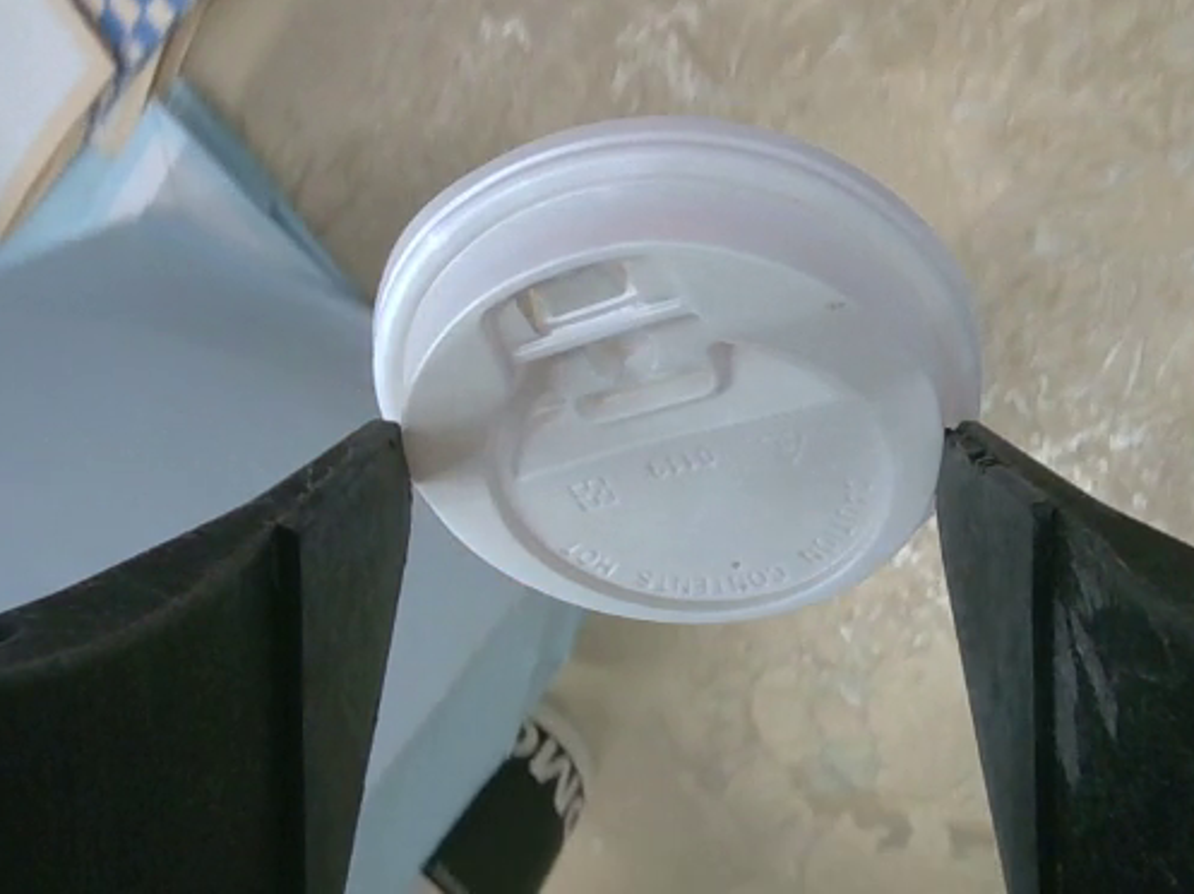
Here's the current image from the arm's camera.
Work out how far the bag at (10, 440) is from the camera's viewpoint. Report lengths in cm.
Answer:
about 27.7 centimetres
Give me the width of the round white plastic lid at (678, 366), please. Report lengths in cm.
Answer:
about 8.5 centimetres
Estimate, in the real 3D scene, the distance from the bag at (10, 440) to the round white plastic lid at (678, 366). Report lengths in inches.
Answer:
about 8.9 inches
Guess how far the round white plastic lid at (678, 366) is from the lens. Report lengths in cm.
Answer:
about 14.2 centimetres
